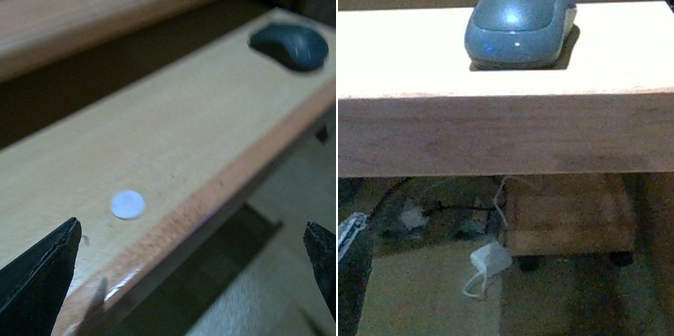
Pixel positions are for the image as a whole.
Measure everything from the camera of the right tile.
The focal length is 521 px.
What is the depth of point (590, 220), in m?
1.073
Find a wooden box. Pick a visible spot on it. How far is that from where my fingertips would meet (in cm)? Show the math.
Where the fingertips would meet: at (576, 234), depth ≈ 10.0 cm
Wooden box: at (569, 216), depth ≈ 108.7 cm
Forward = object depth − fingertip depth = 108.7 − 10.0 = 98.7 cm
Right of the fingertips ≈ 6.1 cm
Down from the fingertips ≈ 18.4 cm
Straight-line distance = √(forward² + right² + down²) = √(98.7² + 6.1² + 18.4²) = 100.6 cm
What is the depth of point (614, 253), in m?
1.093
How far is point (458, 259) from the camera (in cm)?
112.6
